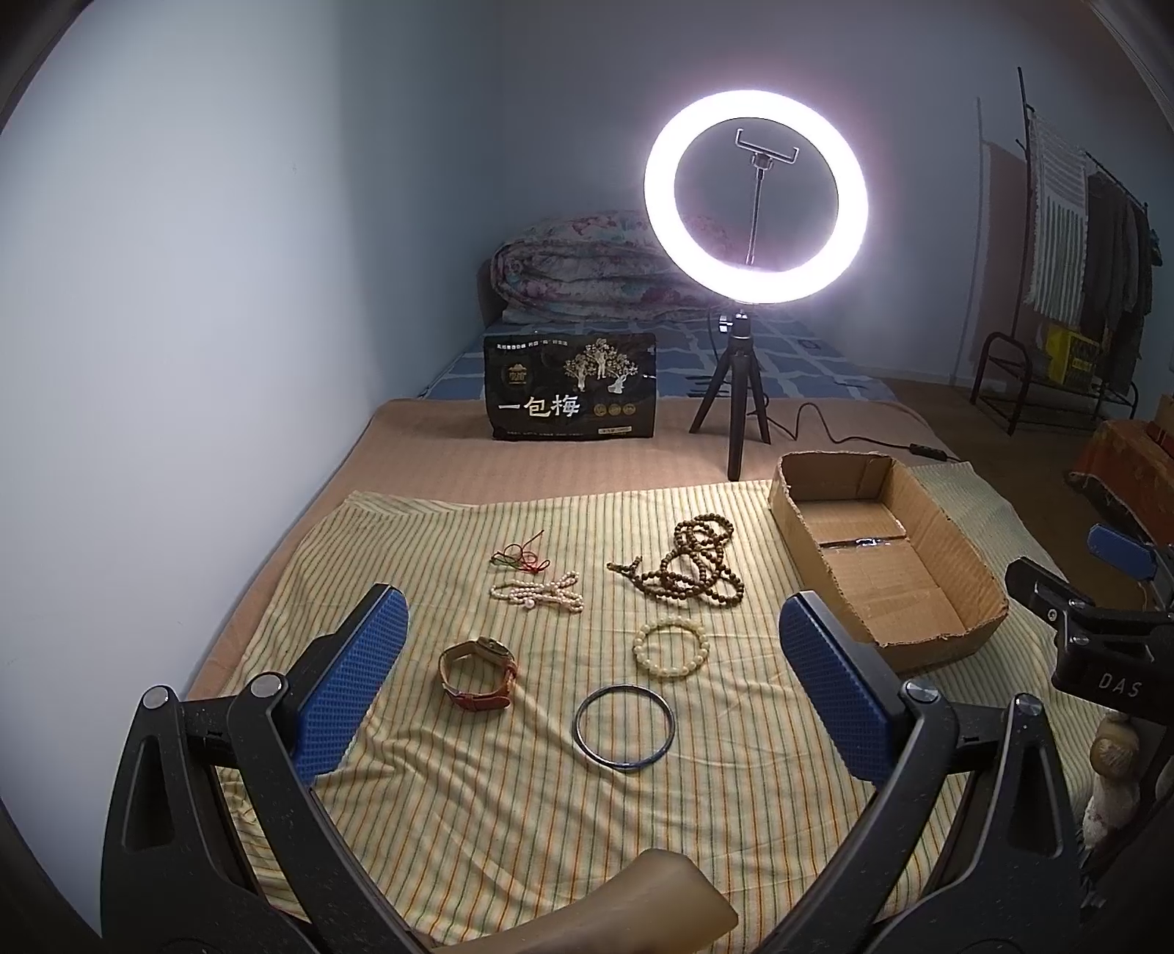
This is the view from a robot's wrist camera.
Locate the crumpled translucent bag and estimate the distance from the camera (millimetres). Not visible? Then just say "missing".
missing
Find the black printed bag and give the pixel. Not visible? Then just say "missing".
(571, 397)
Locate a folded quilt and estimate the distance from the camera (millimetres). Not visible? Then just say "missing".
(580, 272), 1192 mm
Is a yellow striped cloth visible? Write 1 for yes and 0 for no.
1
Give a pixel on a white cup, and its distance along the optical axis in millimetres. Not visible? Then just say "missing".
missing
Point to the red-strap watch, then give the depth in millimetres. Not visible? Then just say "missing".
(479, 672), 317 mm
